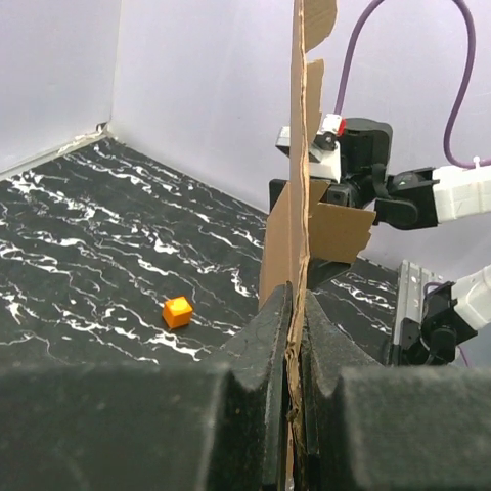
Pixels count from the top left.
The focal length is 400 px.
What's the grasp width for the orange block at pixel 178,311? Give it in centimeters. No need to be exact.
roughly 4 cm
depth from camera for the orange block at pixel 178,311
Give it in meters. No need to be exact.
roughly 0.54 m
